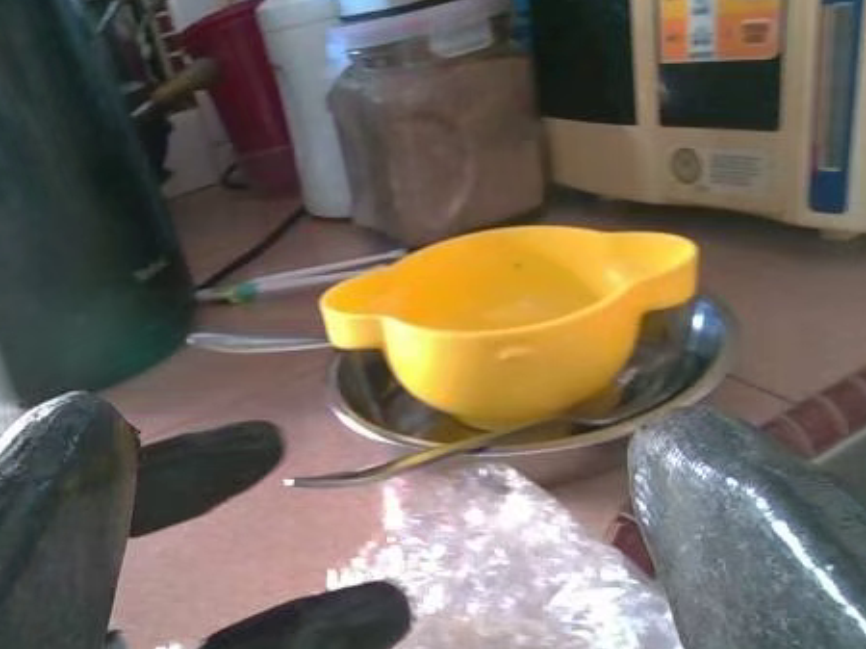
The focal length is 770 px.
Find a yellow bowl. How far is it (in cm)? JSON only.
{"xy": [460, 303], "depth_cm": 34.4}
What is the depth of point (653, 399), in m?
0.265
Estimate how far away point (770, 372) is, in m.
0.301
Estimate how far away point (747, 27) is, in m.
0.341
